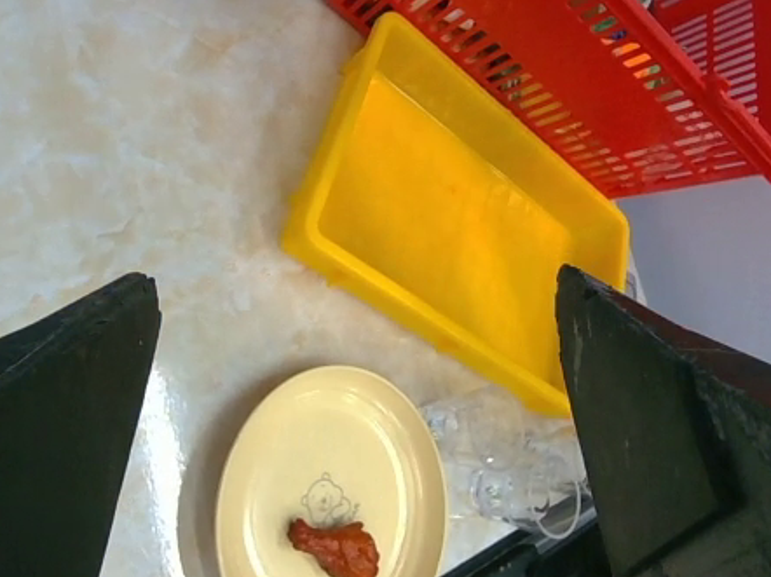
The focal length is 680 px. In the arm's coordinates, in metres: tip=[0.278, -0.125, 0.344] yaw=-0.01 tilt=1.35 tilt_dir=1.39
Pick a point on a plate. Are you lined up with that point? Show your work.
Plate: pixel (334, 450)
Spot straight below the gripper: (16, 419)
Error right in the image ~ 0.224 m
Error up in the image ~ -0.006 m
Image right, in the arm's axes = (cos(yaw), sin(yaw)) = (cos(-0.01), sin(-0.01)) = (1.000, -0.010)
Image up, in the arm's axes = (-sin(yaw), cos(yaw)) = (0.010, 1.000)
Move = error right * image right + error up * image up = 0.224 * (1.000, -0.010) + (-0.006) * (0.010, 1.000) = (0.224, -0.008) m
Target = tip + move = (0.278, -0.125) + (0.224, -0.008) = (0.502, -0.133) m
Distance to move = sqrt(0.224**2 + (-0.008)**2) = 0.224 m
Lined up (within 0.02 m)? 0.224 >= 0.02, so no
